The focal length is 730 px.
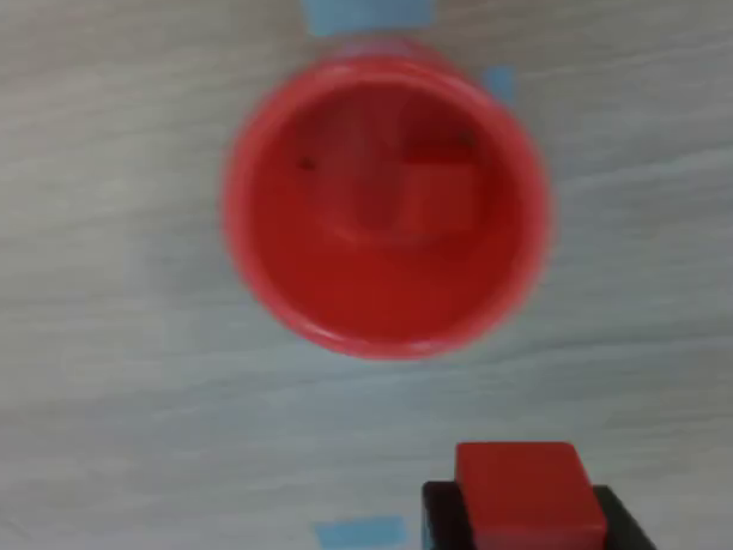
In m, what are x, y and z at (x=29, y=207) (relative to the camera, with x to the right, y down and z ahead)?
(-0.135, -0.027, 0.297)

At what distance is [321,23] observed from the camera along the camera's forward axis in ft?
0.85

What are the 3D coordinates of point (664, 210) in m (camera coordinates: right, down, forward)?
(0.116, -0.025, 0.287)

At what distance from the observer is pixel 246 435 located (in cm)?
35.1

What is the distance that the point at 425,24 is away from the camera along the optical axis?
0.26 meters

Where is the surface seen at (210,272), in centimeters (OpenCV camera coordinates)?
(-6.6, -0.1, 30.8)

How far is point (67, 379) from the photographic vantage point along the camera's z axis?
0.34 meters

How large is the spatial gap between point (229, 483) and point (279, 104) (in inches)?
8.90

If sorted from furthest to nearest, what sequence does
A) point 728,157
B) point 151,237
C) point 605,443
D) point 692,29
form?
point 605,443, point 151,237, point 728,157, point 692,29

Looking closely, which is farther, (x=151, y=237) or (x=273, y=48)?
(x=151, y=237)

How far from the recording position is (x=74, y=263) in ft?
1.01

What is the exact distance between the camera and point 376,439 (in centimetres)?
34.9

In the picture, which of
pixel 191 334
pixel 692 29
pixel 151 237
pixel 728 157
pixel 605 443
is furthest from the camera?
pixel 605 443

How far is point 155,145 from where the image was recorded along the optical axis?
28.2cm

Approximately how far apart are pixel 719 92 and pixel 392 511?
0.792ft

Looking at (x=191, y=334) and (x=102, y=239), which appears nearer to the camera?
(x=102, y=239)

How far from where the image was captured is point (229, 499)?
37.1cm

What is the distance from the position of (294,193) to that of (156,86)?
6.3 cm

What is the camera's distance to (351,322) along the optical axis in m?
0.25

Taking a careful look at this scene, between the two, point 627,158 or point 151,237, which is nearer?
point 627,158

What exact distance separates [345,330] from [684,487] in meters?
0.21

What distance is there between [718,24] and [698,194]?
0.06 meters

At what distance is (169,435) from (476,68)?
0.22 metres
